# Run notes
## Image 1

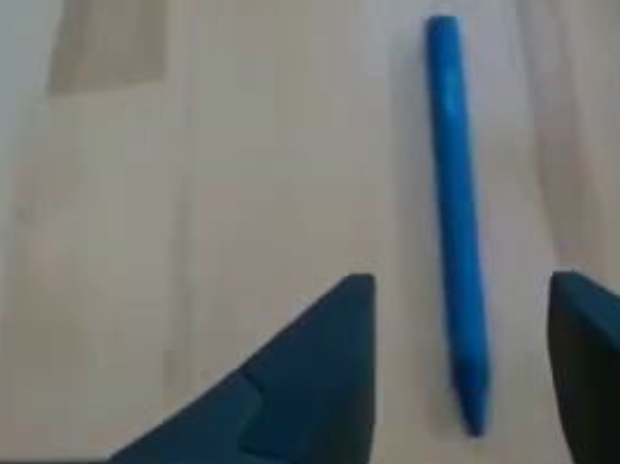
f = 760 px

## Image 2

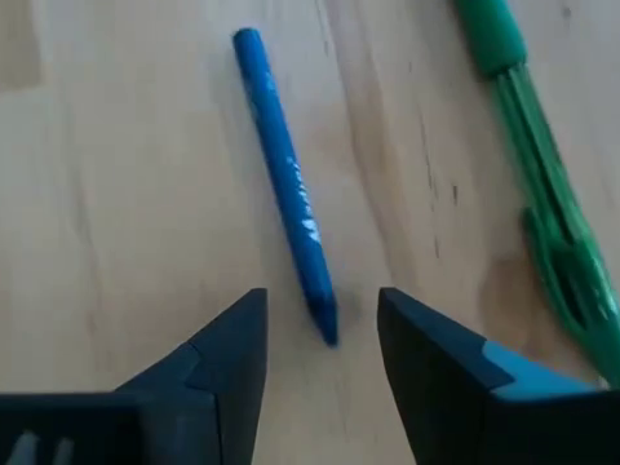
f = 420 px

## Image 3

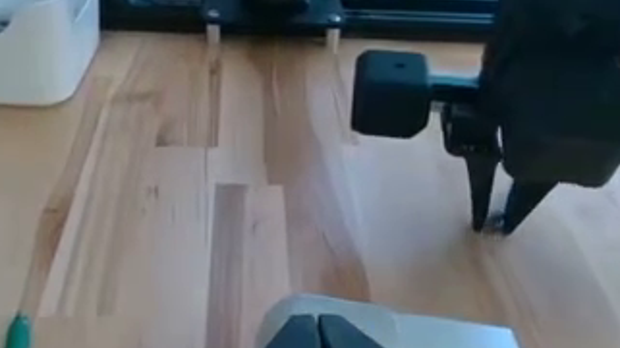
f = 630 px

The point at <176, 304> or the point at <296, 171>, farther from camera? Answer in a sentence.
The point at <296, 171> is further.

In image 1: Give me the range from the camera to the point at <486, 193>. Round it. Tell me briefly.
16 centimetres from the camera.

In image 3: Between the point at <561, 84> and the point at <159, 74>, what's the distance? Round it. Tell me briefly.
Around 32 centimetres.

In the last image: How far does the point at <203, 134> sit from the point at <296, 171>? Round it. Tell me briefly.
Close to 8 centimetres.

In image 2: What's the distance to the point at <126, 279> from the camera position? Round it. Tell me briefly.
Close to 11 centimetres.

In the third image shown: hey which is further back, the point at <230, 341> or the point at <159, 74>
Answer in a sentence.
The farther one is the point at <159, 74>.

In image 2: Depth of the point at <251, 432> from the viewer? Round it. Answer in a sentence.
It's 8 centimetres away.

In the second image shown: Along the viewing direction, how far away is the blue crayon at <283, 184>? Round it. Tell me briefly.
11 centimetres or so.

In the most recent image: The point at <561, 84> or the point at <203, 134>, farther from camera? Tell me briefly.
The point at <203, 134>, by depth.

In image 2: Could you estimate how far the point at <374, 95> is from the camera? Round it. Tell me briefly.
Estimated at 12 centimetres.

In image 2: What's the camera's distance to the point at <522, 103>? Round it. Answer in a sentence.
It's 12 centimetres away.

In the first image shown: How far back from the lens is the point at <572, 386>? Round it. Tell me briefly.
About 9 centimetres from the camera.

